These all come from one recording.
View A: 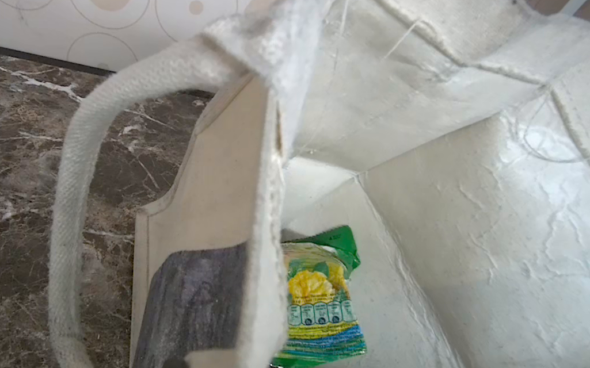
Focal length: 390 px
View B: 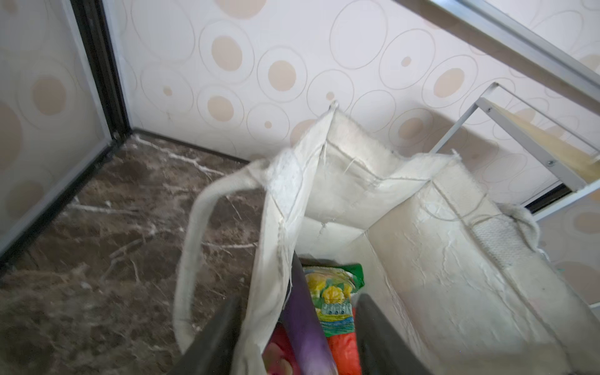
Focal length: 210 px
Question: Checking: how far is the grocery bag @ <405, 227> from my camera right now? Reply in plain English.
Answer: Somewhere near 254 mm.

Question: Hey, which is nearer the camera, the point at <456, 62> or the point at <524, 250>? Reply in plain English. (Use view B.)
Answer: The closer one is the point at <524, 250>.

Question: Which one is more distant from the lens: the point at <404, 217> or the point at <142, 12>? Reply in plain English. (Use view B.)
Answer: Probably the point at <142, 12>.

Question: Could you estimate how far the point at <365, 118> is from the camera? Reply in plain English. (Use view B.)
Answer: Looks like 506 mm.

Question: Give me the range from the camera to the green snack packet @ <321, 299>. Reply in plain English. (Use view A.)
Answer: The green snack packet @ <321, 299> sits about 270 mm away.

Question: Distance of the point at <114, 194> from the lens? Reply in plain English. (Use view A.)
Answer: About 377 mm.

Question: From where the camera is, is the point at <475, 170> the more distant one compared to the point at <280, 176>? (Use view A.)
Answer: yep

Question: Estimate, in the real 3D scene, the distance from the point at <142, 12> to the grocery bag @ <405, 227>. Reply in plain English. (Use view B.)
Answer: They're about 529 mm apart.

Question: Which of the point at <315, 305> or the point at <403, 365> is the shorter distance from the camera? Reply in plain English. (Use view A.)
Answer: It's the point at <315, 305>.

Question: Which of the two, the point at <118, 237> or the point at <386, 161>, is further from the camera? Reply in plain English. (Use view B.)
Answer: I think the point at <118, 237>.

